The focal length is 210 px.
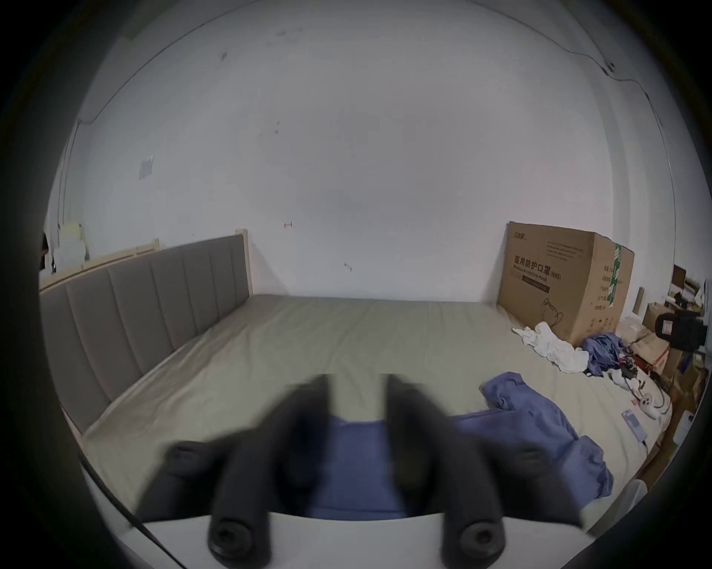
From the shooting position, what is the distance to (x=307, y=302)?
105.3 cm

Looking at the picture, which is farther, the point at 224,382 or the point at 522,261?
the point at 522,261

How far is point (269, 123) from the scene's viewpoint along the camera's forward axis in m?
0.898

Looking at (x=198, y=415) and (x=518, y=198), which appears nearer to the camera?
(x=198, y=415)

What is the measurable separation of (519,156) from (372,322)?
130.7 centimetres

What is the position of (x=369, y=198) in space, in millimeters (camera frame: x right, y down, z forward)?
(67, -441, 1013)

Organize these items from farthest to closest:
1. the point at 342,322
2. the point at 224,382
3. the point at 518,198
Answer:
the point at 518,198 > the point at 342,322 > the point at 224,382

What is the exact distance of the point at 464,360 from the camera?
0.601 metres

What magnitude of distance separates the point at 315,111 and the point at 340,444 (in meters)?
1.380

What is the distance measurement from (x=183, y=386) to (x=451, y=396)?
0.724 m

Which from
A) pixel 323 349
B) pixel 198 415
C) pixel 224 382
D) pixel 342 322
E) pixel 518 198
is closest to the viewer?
pixel 198 415

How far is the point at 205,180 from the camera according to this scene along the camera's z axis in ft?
3.284

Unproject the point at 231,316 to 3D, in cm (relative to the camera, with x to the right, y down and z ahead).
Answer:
(-57.9, 14.4, 86.4)

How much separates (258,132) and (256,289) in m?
0.949

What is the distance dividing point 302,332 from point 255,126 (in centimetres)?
118.0

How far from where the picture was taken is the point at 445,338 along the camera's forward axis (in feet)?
2.436

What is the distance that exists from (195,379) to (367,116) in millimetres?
1343

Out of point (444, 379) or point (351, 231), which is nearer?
point (444, 379)

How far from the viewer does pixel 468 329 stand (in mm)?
797

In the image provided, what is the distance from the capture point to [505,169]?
2.935ft

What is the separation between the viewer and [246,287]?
109.1 cm

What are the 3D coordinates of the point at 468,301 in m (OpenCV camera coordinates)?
(0.667, 0.096, 1.138)

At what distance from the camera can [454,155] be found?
90.8cm
